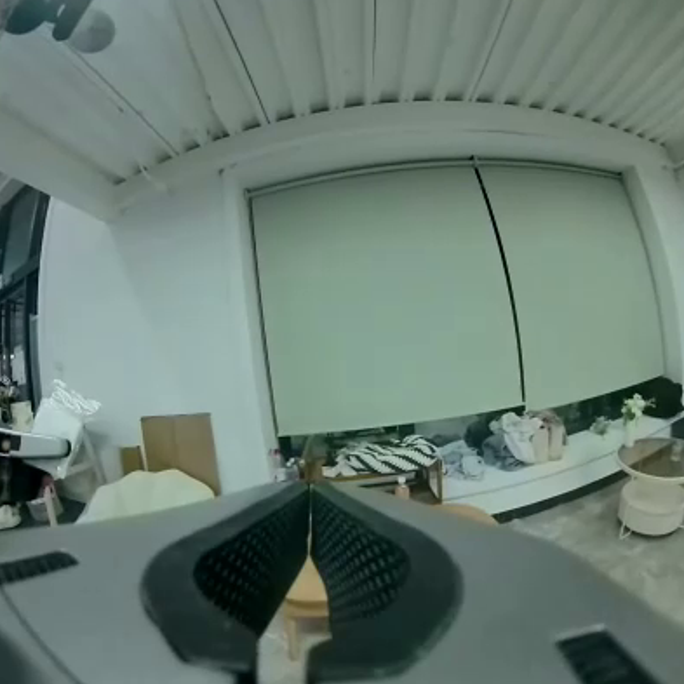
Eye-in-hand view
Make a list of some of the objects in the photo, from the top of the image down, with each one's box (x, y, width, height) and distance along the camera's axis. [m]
1. white roller blind: [251, 167, 269, 268]; 1.690 m
2. pile of clothes: [435, 411, 131, 69]; 1.436 m
3. black and white striped cloth: [338, 435, 99, 38]; 1.191 m

